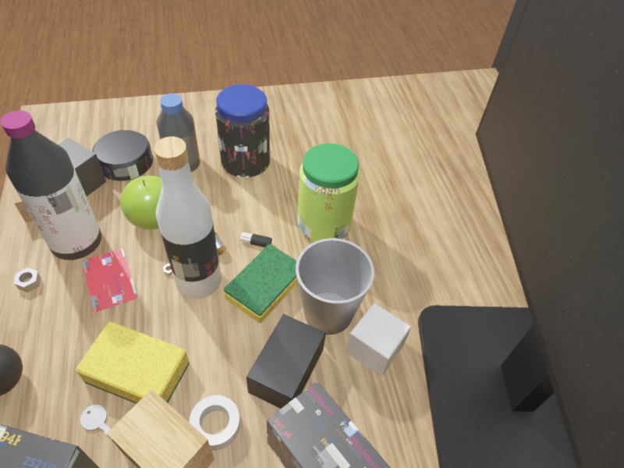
distance camera to the jar @ x=327, y=192: 64 cm.
estimated depth of the spot at x=64, y=186: 60 cm.
closer one (the spot at x=85, y=188, the box @ x=285, y=362): The box @ x=285, y=362.
lens-to-spot at x=231, y=147 distance: 75 cm.
distance the sponge @ x=132, y=364 to the jar @ x=327, y=192: 30 cm.
far object the spot at x=305, y=436 vs the sponge @ x=132, y=364: The sponge @ x=132, y=364.
the spot at x=300, y=223 vs the spot at x=522, y=441 farther: The spot at x=300, y=223.
